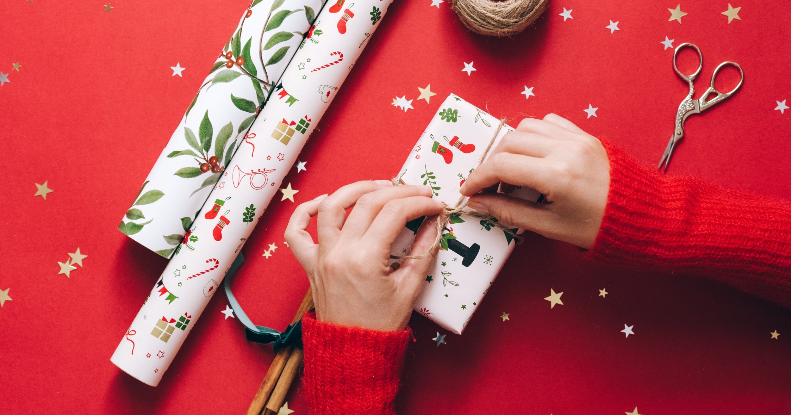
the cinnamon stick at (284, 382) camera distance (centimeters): 49.7
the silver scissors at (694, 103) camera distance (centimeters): 52.0
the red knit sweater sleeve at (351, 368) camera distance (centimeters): 42.7
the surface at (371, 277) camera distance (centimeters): 42.3
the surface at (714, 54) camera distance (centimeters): 52.2
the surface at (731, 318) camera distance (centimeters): 52.0
